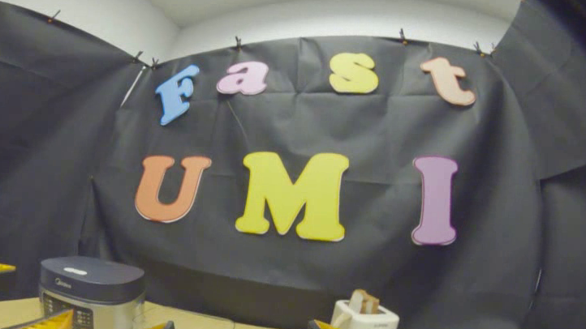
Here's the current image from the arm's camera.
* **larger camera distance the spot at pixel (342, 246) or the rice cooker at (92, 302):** the spot at pixel (342, 246)
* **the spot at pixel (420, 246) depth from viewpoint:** 70.2 cm
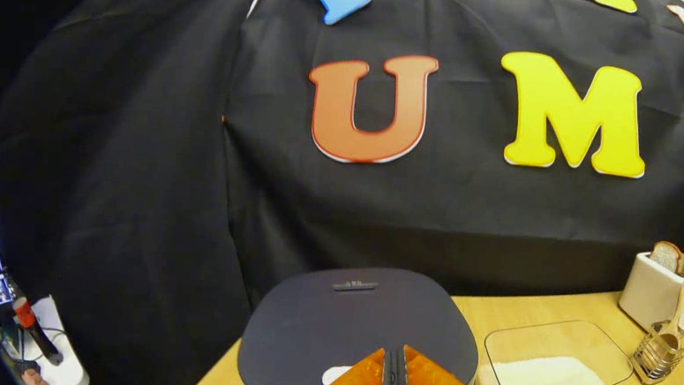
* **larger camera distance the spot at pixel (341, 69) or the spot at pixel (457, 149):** the spot at pixel (341, 69)
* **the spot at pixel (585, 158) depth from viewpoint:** 40.3 cm
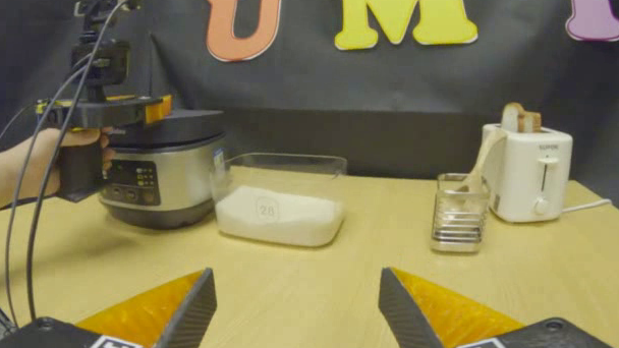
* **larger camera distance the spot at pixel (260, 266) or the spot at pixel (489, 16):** the spot at pixel (489, 16)
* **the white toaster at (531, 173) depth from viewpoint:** 44.2 cm
